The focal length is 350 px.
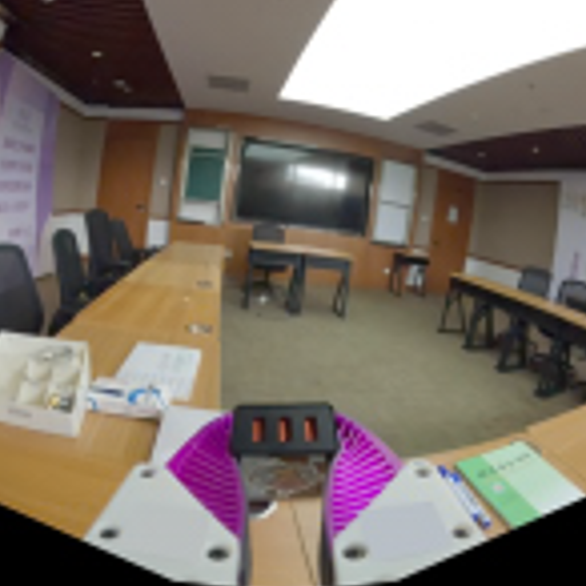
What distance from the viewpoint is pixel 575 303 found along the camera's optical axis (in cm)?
297.2

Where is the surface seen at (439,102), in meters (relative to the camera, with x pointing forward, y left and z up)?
(3.225, -1.641, 2.084)

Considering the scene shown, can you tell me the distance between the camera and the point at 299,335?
336.1 centimetres

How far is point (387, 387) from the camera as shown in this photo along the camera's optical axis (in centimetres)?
249.4

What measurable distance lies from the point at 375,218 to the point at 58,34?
17.718ft

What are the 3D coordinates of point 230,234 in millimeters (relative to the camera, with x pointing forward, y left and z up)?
(5430, 978, 913)

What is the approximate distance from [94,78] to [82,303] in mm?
3380

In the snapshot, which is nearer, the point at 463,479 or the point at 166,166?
the point at 463,479

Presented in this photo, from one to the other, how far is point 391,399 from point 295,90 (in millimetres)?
3449

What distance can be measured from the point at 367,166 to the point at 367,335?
328.4 cm

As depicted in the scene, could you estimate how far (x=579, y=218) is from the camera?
148.87 inches

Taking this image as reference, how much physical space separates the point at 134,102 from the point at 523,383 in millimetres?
6213

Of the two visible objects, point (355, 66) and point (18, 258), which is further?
point (355, 66)

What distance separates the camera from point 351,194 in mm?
5677

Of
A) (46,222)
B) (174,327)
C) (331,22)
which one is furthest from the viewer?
(46,222)

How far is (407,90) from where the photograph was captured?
3047 millimetres

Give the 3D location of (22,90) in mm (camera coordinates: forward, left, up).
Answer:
(2265, 2781, 2035)

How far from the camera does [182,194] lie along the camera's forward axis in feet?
16.89

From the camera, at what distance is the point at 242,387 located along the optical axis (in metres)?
2.23

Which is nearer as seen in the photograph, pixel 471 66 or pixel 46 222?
pixel 471 66

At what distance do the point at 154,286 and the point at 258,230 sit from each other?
3.36 m

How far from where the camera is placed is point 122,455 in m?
0.47

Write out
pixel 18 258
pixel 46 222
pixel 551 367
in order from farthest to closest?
pixel 46 222
pixel 551 367
pixel 18 258
